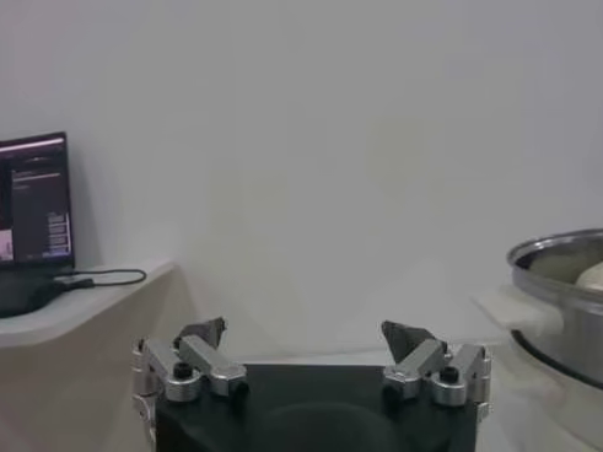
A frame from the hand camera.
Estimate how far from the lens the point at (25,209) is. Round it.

72 centimeters

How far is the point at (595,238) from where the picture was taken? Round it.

46 centimeters

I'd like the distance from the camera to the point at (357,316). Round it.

73 centimeters

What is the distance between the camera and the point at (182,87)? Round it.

72 centimeters

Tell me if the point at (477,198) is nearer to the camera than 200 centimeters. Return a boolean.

true

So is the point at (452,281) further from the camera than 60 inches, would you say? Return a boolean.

false

